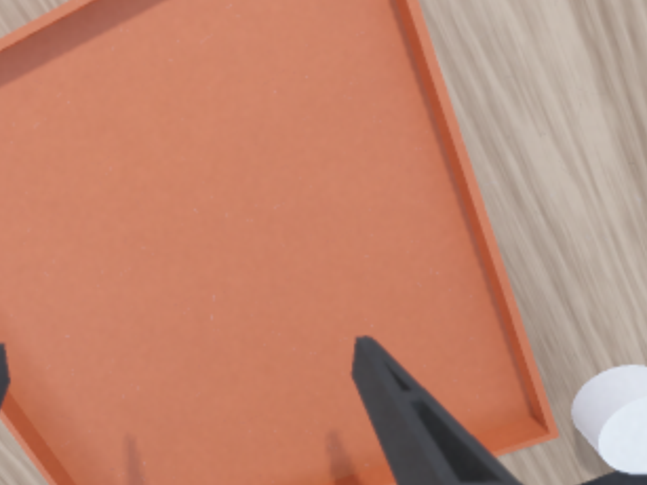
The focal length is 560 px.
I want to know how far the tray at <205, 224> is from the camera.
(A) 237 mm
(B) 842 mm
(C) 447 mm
(A)
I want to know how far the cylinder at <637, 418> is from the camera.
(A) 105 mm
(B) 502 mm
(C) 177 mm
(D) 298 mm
(D)
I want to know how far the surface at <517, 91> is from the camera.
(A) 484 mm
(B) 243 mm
(B)
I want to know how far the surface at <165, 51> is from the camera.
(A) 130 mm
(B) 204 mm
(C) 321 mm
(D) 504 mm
(B)
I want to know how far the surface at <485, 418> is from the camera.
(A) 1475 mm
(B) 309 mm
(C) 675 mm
(B)
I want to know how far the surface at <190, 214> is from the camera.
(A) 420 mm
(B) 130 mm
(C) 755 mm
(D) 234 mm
(D)
